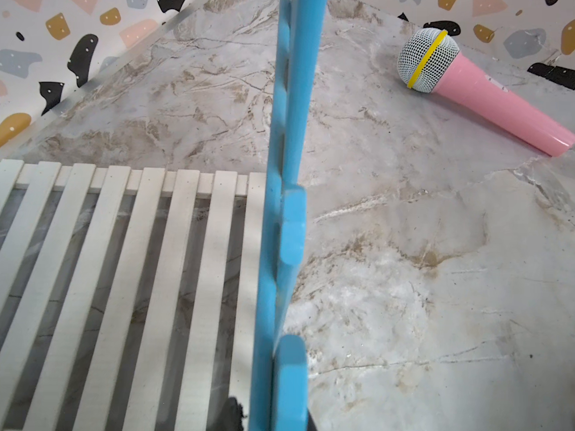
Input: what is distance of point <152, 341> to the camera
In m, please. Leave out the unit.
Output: 0.180
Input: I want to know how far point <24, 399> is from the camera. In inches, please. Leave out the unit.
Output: 6.4
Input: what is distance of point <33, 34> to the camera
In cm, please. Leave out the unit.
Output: 30.4
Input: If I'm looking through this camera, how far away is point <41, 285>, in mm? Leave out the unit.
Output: 190
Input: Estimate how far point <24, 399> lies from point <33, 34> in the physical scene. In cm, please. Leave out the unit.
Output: 32.6
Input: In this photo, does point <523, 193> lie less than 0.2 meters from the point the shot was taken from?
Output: No
